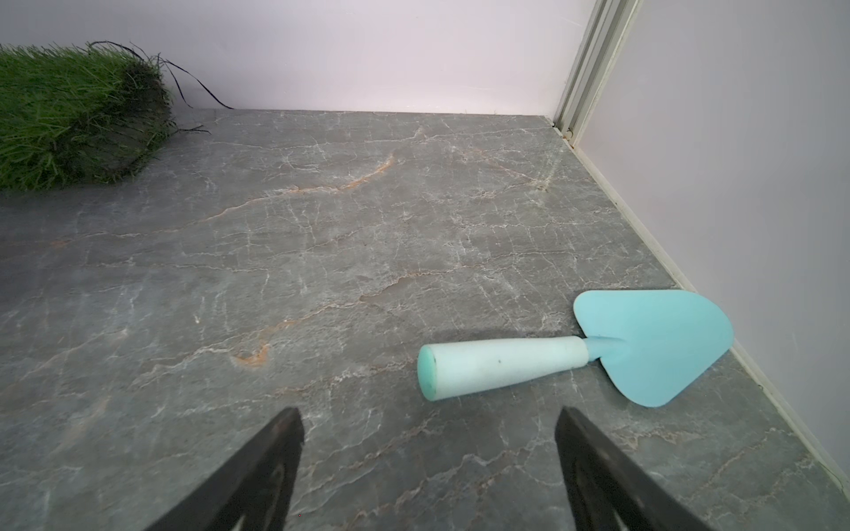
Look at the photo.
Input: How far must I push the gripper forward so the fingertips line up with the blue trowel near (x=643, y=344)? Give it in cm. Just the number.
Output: 8.5
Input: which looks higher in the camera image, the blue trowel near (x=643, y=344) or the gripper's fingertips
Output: the blue trowel near (x=643, y=344)
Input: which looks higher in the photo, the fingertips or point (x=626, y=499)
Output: the fingertips
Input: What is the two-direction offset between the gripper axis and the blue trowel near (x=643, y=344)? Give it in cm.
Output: right 13.6, down 4.2
